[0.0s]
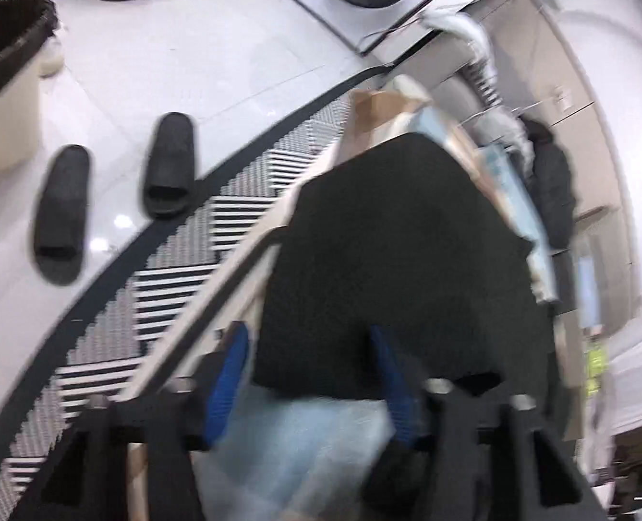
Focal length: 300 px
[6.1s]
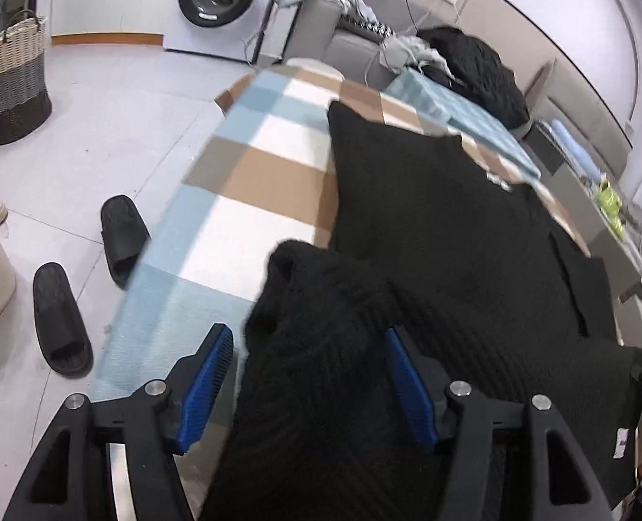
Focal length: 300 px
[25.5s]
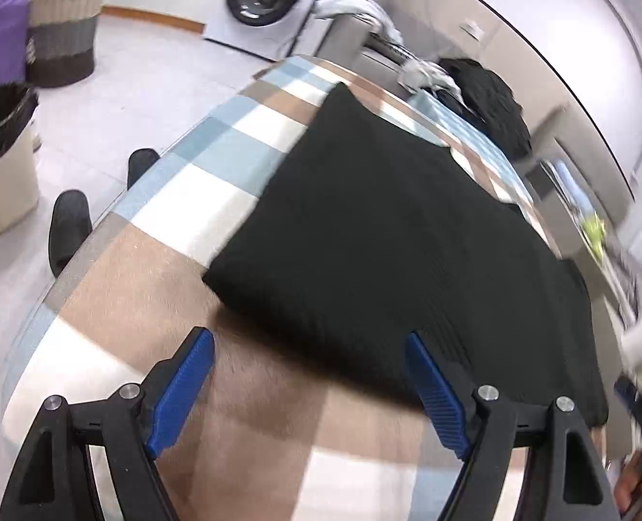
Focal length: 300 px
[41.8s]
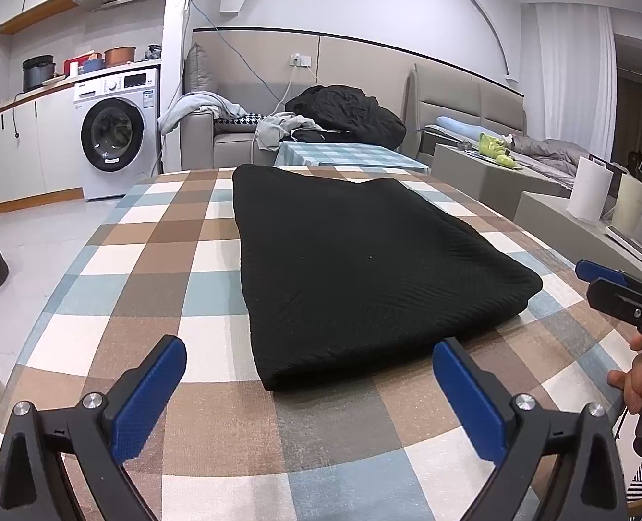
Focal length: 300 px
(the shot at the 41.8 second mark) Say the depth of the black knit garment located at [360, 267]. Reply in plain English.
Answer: The estimated depth of the black knit garment located at [360, 267] from the camera is 28.5 cm.
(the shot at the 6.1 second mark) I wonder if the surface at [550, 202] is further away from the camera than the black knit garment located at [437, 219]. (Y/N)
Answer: Y
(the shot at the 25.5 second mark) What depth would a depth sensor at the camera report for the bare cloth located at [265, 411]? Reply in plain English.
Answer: The z-distance from the camera to the bare cloth located at [265, 411] is 11.5 cm.
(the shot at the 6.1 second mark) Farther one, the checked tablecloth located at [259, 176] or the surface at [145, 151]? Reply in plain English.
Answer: Of the checked tablecloth located at [259, 176] and the surface at [145, 151], the one farther from the camera is the surface at [145, 151].
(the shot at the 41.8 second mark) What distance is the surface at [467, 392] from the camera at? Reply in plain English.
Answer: The surface at [467, 392] has a depth from the camera of 7.8 cm.
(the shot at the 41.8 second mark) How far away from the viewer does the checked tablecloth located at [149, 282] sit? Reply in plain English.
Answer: Measured from the camera, the checked tablecloth located at [149, 282] is 25.5 cm away.
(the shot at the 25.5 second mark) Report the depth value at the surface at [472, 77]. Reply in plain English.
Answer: Relative to the camera, the surface at [472, 77] sits at a depth of 149.0 cm.
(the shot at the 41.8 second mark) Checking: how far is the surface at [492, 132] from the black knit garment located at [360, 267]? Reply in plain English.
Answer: distance from the surface at [492, 132] to the black knit garment located at [360, 267] is roughly 344.4 cm
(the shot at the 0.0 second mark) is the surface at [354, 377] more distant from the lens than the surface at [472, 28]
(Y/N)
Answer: N
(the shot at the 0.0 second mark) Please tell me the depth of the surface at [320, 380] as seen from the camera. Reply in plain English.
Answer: Seen from the camera, the surface at [320, 380] lies at a depth of 10.9 cm.
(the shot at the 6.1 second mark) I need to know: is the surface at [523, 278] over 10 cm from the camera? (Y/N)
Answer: Y
